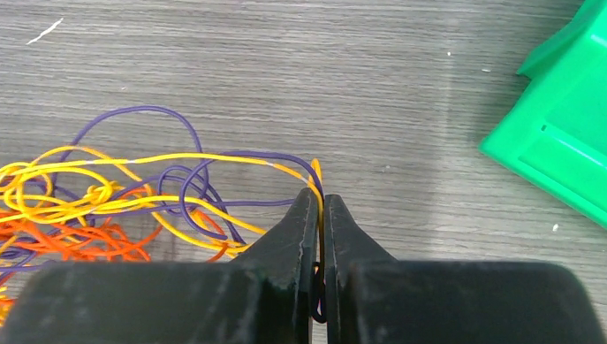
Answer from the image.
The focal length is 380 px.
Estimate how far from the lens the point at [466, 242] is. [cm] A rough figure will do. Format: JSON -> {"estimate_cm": 20}
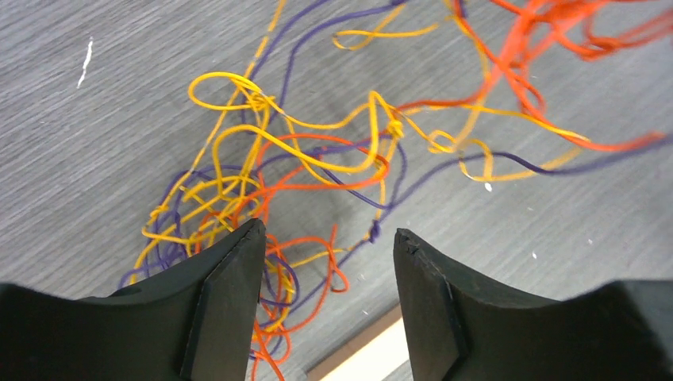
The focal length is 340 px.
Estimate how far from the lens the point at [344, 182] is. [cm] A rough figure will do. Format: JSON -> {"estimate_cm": 20}
